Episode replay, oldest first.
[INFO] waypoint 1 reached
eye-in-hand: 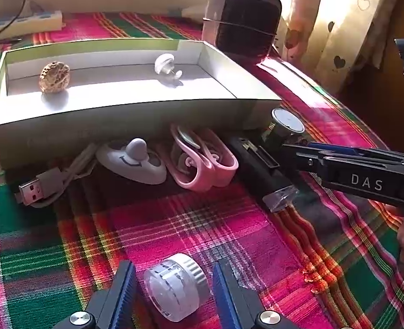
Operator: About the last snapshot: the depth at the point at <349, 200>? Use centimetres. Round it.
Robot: About 23 cm.
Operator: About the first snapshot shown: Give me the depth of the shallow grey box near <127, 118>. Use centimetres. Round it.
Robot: About 17 cm.
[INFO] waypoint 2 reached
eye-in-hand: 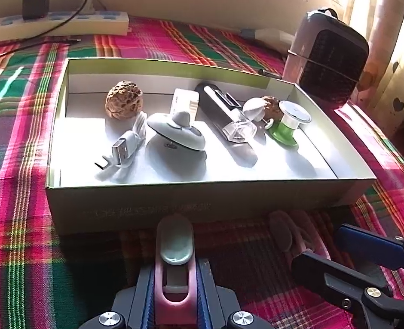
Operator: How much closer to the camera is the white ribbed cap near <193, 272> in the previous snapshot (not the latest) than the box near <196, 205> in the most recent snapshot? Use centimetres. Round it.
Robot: 3 cm.
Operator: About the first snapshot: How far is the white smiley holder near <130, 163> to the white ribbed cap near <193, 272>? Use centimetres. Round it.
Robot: About 7 cm.
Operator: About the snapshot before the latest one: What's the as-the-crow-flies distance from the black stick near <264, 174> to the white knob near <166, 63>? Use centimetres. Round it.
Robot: About 17 cm.
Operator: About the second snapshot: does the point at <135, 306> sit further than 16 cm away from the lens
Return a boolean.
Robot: False
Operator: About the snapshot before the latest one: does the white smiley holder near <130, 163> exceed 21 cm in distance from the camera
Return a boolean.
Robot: False
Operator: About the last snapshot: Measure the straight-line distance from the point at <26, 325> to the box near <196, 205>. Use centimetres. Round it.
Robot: About 10 cm.
